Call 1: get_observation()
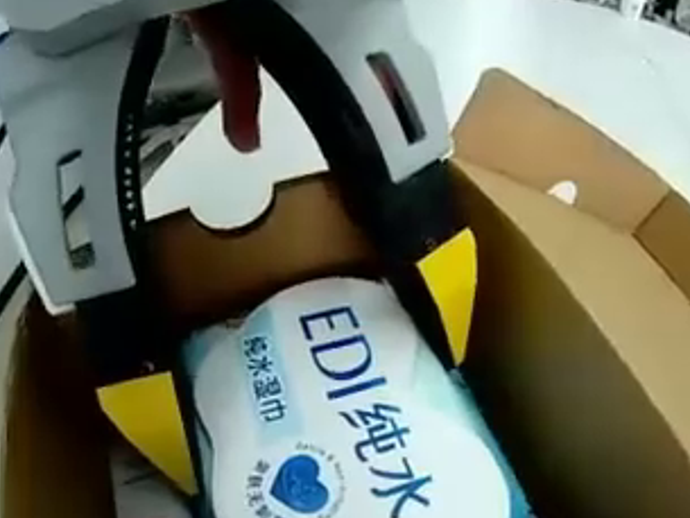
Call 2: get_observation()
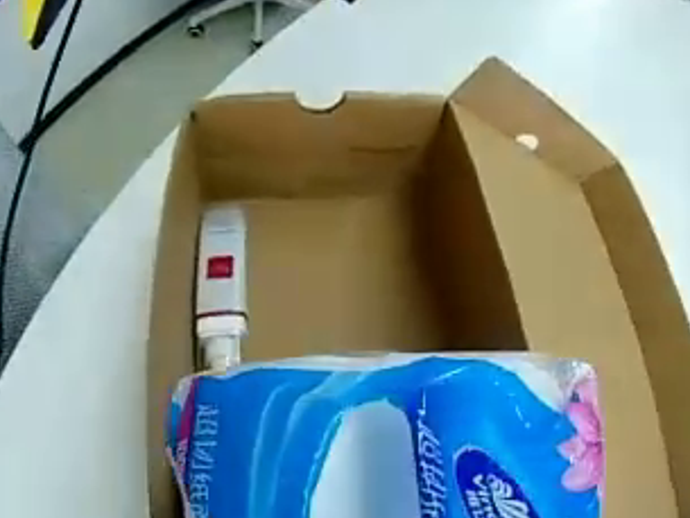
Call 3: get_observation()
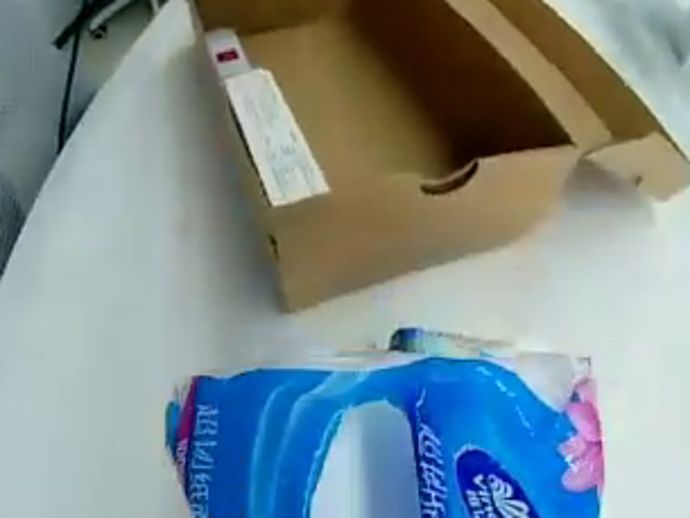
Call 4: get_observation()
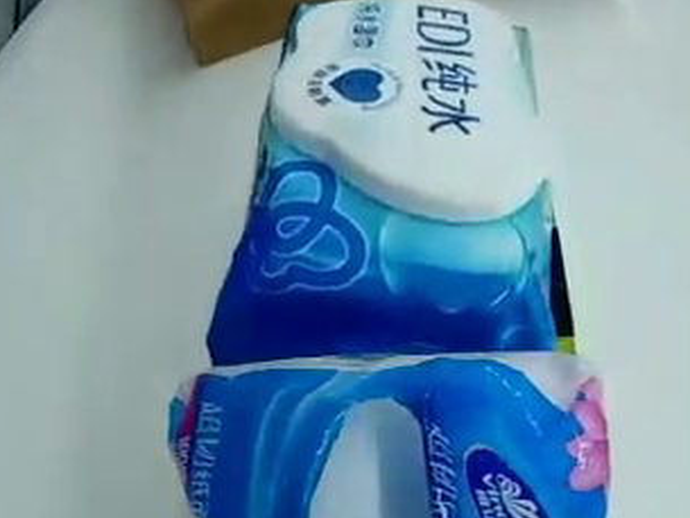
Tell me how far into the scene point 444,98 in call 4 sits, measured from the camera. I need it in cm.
It's 12.1 centimetres away.

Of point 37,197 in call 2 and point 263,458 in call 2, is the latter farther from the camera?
no

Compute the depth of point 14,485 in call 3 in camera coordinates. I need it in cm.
It's 19.7 centimetres away.

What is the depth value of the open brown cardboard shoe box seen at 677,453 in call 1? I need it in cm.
About 8.2 centimetres.

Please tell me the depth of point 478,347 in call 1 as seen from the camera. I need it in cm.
That's 16.0 centimetres.

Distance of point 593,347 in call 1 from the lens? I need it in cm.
Depth: 11.0 centimetres.

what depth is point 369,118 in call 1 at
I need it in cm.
Close to 11.9 centimetres.

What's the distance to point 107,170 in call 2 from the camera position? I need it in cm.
About 138.1 centimetres from the camera.

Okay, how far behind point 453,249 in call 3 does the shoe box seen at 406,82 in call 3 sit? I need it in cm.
About 10.1 centimetres.

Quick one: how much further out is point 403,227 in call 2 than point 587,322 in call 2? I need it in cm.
My estimate is 8.7 centimetres.

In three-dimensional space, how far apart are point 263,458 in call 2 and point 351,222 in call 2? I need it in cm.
approx 25.6 centimetres

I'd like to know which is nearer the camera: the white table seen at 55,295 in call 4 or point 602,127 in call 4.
The white table seen at 55,295 in call 4 is closest.

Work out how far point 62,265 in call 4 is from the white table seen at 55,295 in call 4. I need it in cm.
Roughly 1.4 centimetres.

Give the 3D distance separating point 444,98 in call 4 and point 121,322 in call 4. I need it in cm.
That's roughly 13.6 centimetres.

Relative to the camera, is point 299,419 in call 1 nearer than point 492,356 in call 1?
yes

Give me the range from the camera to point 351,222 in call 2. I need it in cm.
Roughly 32.5 centimetres.

